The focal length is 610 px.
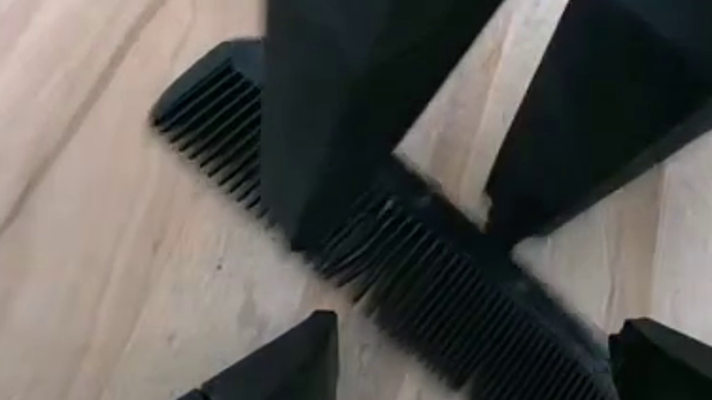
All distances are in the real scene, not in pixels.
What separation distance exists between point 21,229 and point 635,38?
0.09 metres

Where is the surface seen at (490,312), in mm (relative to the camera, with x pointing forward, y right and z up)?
(106, 24, -20)

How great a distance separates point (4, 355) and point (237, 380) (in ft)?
0.11

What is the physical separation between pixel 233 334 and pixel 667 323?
0.276 feet

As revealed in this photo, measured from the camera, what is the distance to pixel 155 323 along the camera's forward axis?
0.297 feet

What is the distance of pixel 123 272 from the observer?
92 mm

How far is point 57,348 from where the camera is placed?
86 mm

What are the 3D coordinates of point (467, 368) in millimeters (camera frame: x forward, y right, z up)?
(101, 19, -29)

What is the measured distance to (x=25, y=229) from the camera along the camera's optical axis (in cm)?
9.0

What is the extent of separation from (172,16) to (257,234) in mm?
40

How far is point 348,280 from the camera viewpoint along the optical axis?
0.10m

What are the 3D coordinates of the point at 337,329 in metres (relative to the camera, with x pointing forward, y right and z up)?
(0.100, -0.003, -0.021)

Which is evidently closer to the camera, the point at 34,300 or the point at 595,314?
the point at 34,300

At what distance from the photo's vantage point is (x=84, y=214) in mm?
93

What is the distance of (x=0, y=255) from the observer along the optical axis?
8.8cm

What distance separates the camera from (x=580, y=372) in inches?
4.21

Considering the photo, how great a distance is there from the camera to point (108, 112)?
9.8 centimetres

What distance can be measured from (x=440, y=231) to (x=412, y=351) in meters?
0.02

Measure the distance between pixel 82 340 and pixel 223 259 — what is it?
0.073 ft
